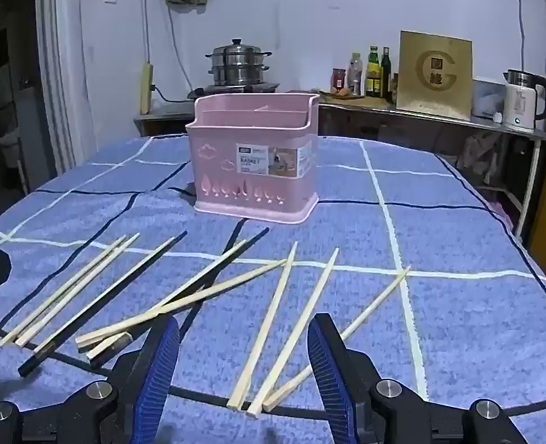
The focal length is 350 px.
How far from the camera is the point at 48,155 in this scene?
161.8cm

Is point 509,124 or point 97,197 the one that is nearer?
point 97,197

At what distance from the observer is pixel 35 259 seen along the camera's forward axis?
0.323 metres

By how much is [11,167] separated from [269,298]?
2.918 m

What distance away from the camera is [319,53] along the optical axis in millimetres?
1591

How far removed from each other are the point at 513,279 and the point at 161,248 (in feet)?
1.188

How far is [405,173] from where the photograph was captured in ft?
1.842

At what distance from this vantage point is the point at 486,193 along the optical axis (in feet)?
4.780

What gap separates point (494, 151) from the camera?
1366mm

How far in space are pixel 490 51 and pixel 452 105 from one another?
2.017 feet

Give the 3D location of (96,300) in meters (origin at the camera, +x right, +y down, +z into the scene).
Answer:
(-0.151, 0.067, 0.264)

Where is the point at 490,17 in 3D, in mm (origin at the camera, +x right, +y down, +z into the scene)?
(1106, -1017, 1240)

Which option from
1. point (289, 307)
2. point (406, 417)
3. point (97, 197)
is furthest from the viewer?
point (97, 197)

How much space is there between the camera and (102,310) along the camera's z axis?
0.847ft

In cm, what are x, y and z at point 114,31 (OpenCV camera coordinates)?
(-65.3, -82.4, 119.7)

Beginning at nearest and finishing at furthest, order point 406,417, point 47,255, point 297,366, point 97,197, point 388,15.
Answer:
point 406,417, point 297,366, point 47,255, point 97,197, point 388,15

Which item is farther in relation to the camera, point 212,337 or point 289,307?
point 289,307

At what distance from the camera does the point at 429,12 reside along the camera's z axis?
1343mm

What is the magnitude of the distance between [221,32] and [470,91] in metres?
1.278

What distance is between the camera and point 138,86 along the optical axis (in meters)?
1.419

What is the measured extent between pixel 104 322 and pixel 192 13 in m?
1.894
